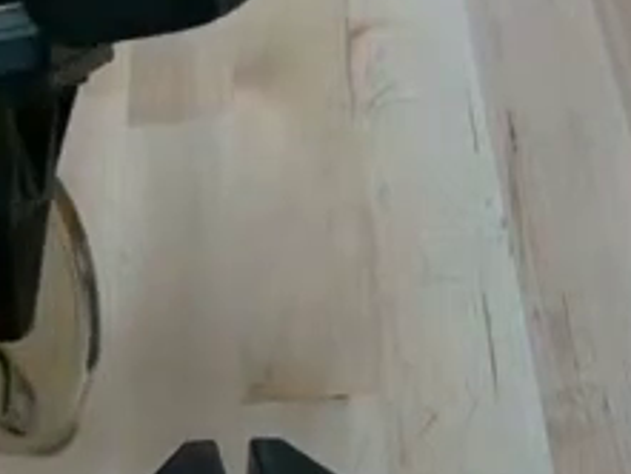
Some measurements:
From the lens, the spot at [221, 421] is about 293 mm away.
In this image, the depth of the spot at [178, 281] is roughly 324 mm.
Relative to the camera, the spot at [235, 144] sits at a depth of 354 mm.
From the lens, the spot at [152, 332] is about 313 mm away.
